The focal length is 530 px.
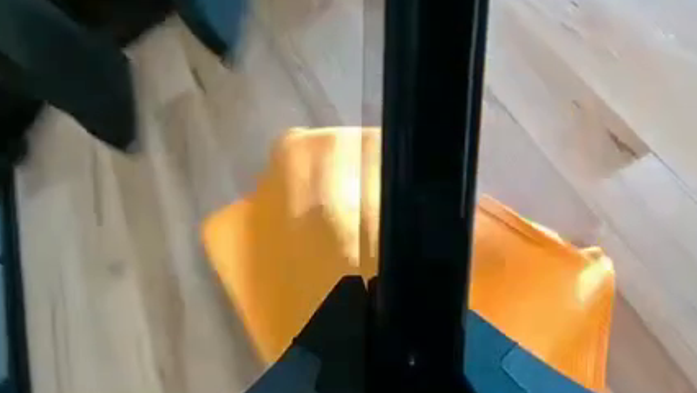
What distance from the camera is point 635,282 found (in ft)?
0.82

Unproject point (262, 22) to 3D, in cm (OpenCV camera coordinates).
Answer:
(-7.0, -14.3, 43.9)

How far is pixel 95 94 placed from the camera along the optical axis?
133 mm

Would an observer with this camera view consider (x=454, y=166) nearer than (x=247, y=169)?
Yes

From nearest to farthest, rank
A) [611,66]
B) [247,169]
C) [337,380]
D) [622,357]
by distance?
[337,380]
[622,357]
[611,66]
[247,169]

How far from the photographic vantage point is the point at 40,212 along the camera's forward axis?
0.43 meters

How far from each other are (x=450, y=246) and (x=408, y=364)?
17 mm

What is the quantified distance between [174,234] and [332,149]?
0.455 feet

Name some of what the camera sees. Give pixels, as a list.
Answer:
- cloth (316,244)

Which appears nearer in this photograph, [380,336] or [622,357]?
[380,336]

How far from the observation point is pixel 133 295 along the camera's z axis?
35.9 cm

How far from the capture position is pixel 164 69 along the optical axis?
1.504 feet

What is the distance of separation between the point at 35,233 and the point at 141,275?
126mm

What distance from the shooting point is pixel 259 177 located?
1.198 ft

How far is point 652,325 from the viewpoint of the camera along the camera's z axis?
239mm

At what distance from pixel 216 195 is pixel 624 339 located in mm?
265

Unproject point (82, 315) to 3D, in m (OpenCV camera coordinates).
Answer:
(-0.187, 0.083, 0.368)

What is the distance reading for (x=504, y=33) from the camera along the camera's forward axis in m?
0.34
